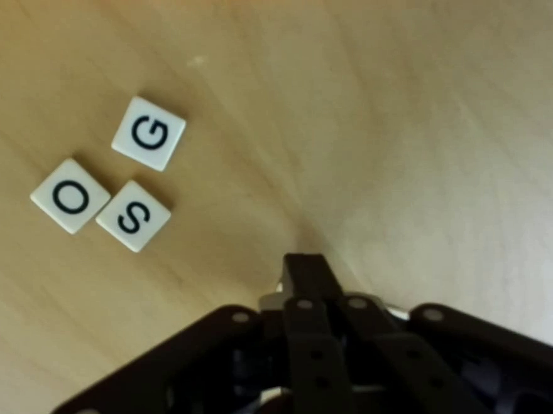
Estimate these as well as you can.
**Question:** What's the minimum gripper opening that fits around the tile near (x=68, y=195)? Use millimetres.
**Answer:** 19

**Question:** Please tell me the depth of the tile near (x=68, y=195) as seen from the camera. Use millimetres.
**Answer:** 150

